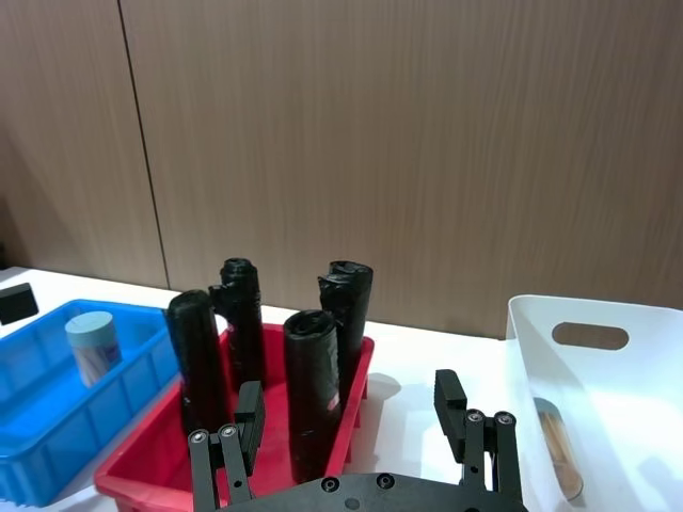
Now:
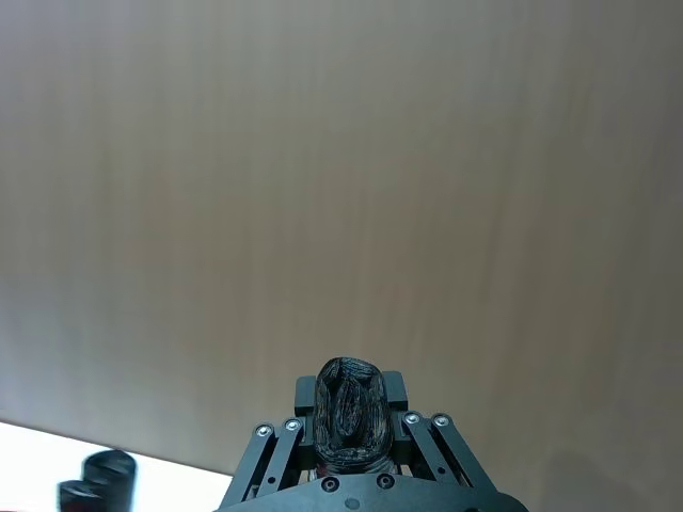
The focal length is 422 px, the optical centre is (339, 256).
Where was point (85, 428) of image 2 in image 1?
[276, 297]
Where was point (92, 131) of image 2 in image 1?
[285, 32]
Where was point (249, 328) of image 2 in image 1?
[422, 189]
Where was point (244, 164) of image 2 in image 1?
[421, 40]
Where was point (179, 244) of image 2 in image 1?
[361, 122]
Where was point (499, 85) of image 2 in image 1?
out of view
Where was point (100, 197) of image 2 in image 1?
[292, 90]
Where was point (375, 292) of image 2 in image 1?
[540, 141]
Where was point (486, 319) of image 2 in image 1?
[649, 153]
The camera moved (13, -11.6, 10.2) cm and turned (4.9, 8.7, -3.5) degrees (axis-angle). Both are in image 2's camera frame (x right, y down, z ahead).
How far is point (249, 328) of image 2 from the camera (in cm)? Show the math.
Match in image 1: (422, 189)
Lens distortion: small
Without the rotation = (422, 189) rotated by (-4.9, -8.7, 3.5) degrees = (359, 230)
Disparity in x = 359 − 249 = 110 px
Pixels from centre = 359 − 339 = 20 px
Depth = (focal length × move right − pixels from centre × move ahead) / disparity = (422 × 13 − 20 × 10.2) / 110 = (5486 − 204) / 110 = 5282 / 110 = 48.0 cm
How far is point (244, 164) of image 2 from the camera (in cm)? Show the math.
Match in image 1: (421, 40)
Lens distortion: small
Without the rotation = (421, 40) rotated by (-4.9, -8.7, 3.5) degrees = (365, 90)
Disparity in x = 365 − 244 = 121 px
Pixels from centre = 365 − 339 = 26 px
Depth = (focal length × move right − pixels from centre × move ahead) / disparity = (422 × 13 − 26 × 10.2) / 121 = (5486 − 265.2) / 121 = 5220.8 / 121 = 43.1 cm
